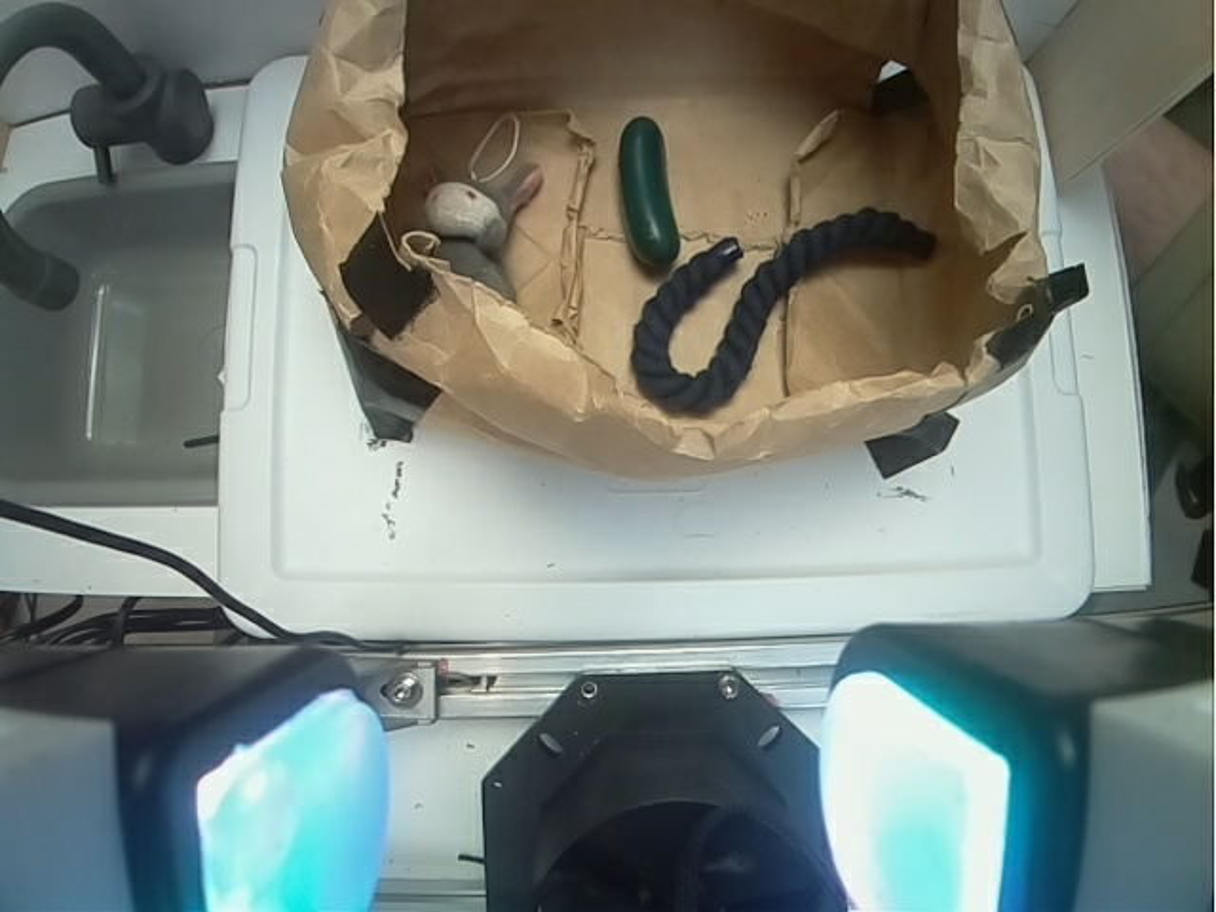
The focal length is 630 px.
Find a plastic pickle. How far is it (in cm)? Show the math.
Position in the image: (648, 187)
Edge pixels: (633, 117), (658, 271)
Apparent span = sqrt((658 - 633)^2 + (271 - 117)^2) = 156 px
Real span ≈ 7.4 cm
Depth = focal length * real span / apparent span = 630 * 7.4 / 156 = 29.9 cm
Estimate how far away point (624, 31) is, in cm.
27.8
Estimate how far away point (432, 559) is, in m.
0.28
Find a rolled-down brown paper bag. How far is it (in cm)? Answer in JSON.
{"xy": [570, 409], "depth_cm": 16.8}
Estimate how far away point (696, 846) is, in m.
0.19
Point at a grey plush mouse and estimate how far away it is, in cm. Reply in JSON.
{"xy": [472, 215], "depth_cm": 25.6}
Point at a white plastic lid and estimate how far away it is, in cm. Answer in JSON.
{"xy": [629, 531], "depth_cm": 28.4}
